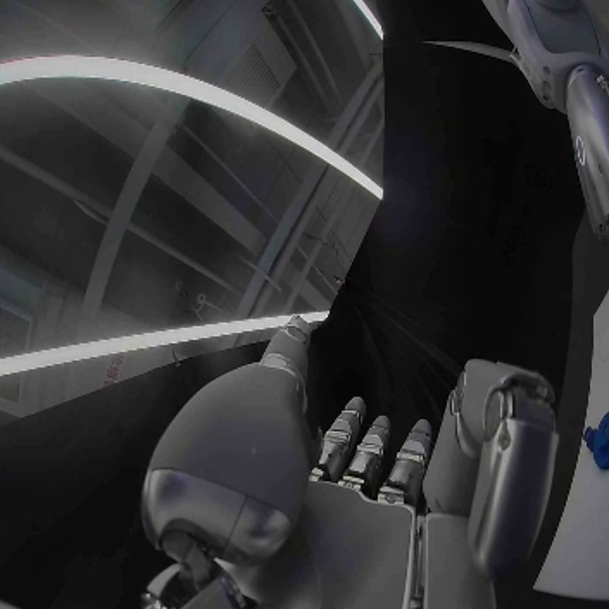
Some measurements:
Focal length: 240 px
> Compare the depth of the surface at (x=245, y=268) and the surface at (x=188, y=283); which is closer to the camera?
The surface at (x=188, y=283).
> Work out how far the surface at (x=187, y=202) is from the camera's viewpoint. In cm, please. A rough figure will do. Say it as you would aloud.
One hundred ninety-six centimetres.
> Estimate the distance between the camera and the surface at (x=125, y=373). In cm, please. A rough figure will do. Say it as you would aloud.
One hundred seventy-nine centimetres.
